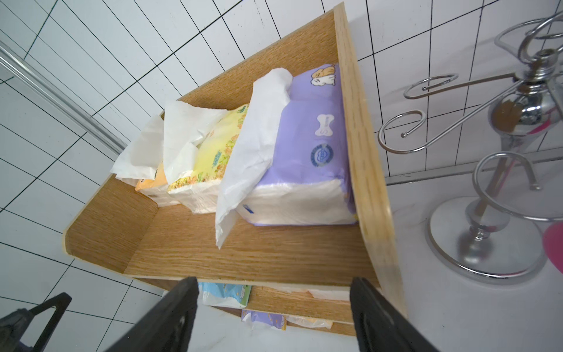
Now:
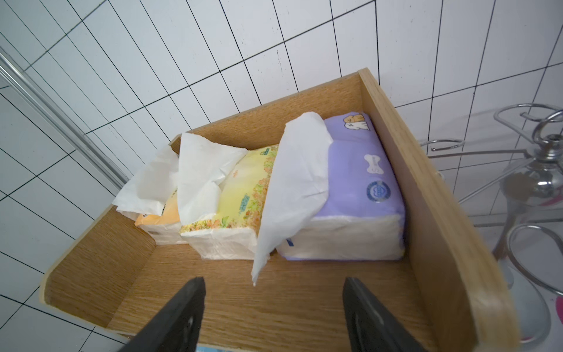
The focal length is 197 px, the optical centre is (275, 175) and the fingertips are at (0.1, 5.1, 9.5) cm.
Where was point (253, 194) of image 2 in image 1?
[225, 150]
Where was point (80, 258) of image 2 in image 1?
[90, 218]
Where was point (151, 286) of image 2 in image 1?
[155, 240]
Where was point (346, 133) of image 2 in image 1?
[308, 92]
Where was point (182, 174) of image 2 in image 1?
[166, 140]
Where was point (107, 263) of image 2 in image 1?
[115, 223]
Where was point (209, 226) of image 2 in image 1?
[188, 182]
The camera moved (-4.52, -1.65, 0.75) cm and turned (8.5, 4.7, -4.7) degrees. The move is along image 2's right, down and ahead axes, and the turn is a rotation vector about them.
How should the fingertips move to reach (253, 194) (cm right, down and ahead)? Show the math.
In image 1: (225, 150)
Lens distortion: small
With the camera's turn undone = (225, 150) rotated by (-8.5, -4.7, 4.7) degrees = (209, 174)
Disparity in x = 209 - 253 = -44 px
Pixels from centre = 209 - 275 = -66 px
Depth = (focal length * move right - pixels from centre * move ahead) / disparity = (197 * (-4.52) - (-66) * 0.75) / (-44) = (-890.44 - (-49.5)) / (-44) = -840.94 / (-44) = 19.1 cm
Right of the camera = (x - centre x) * depth / focal length = (253 - 275) * 19.1 / 197 = -2.1 cm
Down from the camera = (y - centre y) * depth / focal length = (194 - 175) * 19.1 / 197 = 1.8 cm
Offset = (right, down, depth) - fingertips = (-2.1, 1.8, 19.1) - (0.1, 5.1, 9.5) = (-2.2, -3.3, 9.6) cm
Between the fingers? no
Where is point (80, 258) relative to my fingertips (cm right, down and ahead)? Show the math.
In image 1: (90, 218)
Lens distortion: small
With the camera's turn undone = (90, 218) rotated by (-8.5, -4.7, 4.7) degrees = (43, 237)
Disparity in x = 43 - 80 = -37 px
Pixels from centre = 43 - 275 = -232 px
Depth = (focal length * move right - pixels from centre * move ahead) / disparity = (197 * (-4.52) - (-232) * 0.75) / (-37) = (-890.44 - (-174)) / (-37) = -716.44 / (-37) = 19.4 cm
Right of the camera ~ -19.2 cm
Down from the camera ~ 7.6 cm
Offset = (right, down, depth) - fingertips = (-19.2, 7.6, 19.4) - (0.1, 5.1, 9.5) = (-19.3, 2.5, 9.9) cm
Between the fingers? no
